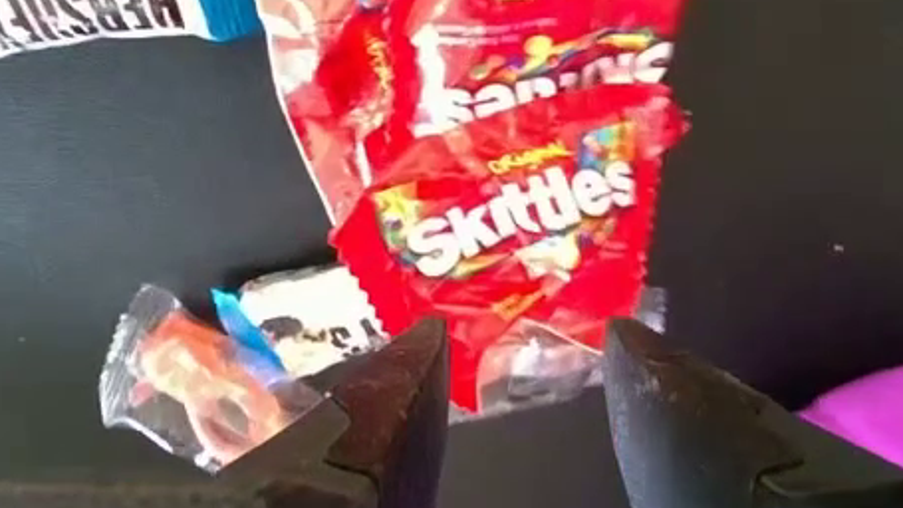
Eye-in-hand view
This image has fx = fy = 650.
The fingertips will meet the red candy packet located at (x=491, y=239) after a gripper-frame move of 0.6 centimeters to the left, 0.5 centimeters up and 4.2 centimeters forward.
